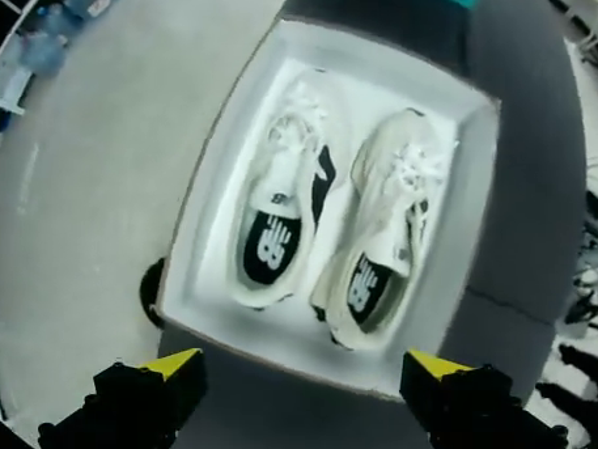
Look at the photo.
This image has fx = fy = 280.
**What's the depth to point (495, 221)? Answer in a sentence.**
From where the picture was taken, point (495, 221) is about 348 mm away.

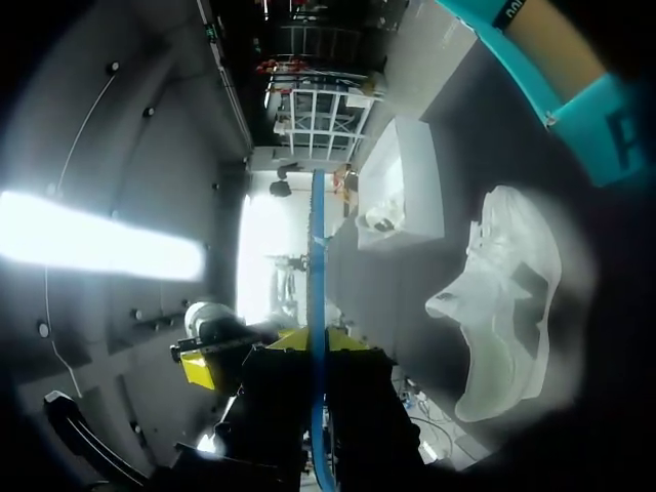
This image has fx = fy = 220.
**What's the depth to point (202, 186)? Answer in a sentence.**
From where the picture was taken, point (202, 186) is about 3641 mm away.

